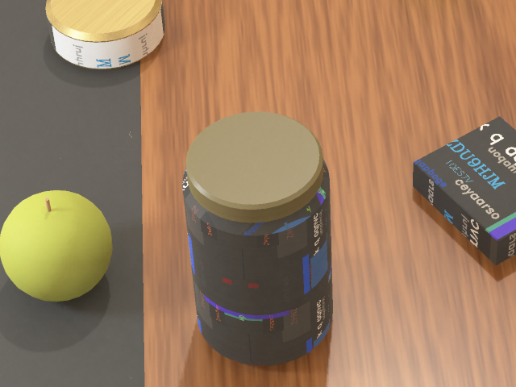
| estimated depth of the point at column 265, row 195 (m) | 0.99 |
| range delta the box near column 476, row 186 minus the jar near column 260, row 237 (m) | 0.15 |
| depth reading for the point at column 485, row 130 (m) | 1.19 |
| Distance (the jar near column 260, row 237, the box near column 476, row 186) (m) | 0.21 |
| the point at column 284, row 297 observed depth (m) | 1.04 |
